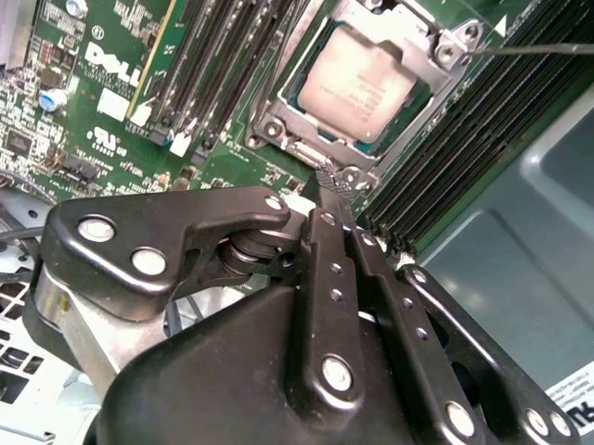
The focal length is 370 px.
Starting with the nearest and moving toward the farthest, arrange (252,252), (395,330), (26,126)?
1. (395,330)
2. (252,252)
3. (26,126)

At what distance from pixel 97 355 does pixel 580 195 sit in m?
0.183

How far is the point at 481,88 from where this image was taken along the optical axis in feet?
0.553

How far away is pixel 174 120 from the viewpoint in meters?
0.171

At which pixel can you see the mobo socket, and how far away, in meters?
[279,119], 0.175 meters

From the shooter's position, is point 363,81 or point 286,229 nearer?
point 286,229

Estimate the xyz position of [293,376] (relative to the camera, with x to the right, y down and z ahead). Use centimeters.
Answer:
(0.0, 2.6, 6.2)

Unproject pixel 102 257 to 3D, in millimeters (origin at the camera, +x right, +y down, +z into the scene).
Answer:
(-34, 6, 64)

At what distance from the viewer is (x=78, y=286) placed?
0.067 m

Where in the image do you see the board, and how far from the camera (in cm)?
(37,102), 17.7 cm

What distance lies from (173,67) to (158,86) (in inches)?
0.44

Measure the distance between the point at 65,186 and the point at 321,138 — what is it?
14.3 cm

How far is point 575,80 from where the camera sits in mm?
167

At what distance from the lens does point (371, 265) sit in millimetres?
110

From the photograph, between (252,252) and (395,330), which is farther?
(252,252)

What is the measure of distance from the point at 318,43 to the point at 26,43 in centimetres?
12.9

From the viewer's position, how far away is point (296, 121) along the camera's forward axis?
0.174 metres

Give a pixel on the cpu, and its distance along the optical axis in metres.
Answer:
[357,84], 0.163 metres

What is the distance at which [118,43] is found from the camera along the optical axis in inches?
6.42

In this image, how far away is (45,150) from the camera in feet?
0.625
